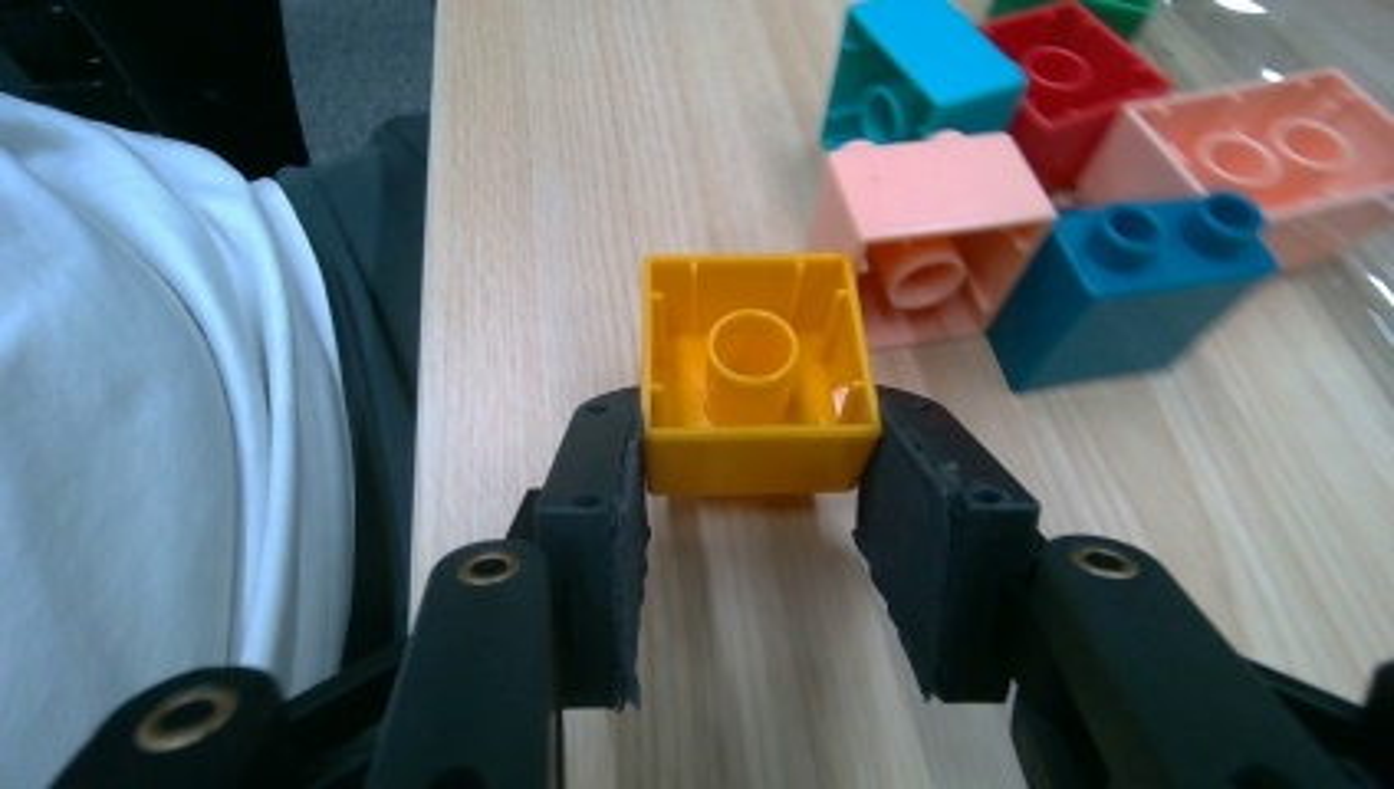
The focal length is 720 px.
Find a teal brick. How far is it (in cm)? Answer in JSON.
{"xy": [922, 64], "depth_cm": 12.5}
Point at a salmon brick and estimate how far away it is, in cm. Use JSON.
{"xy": [1267, 156], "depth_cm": 12.6}
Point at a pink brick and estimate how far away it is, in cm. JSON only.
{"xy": [935, 231], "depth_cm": 10.6}
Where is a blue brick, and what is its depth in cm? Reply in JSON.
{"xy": [1135, 287], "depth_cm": 10.5}
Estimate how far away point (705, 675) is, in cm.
10.3
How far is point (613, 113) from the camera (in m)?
0.164
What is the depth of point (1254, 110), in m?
0.134
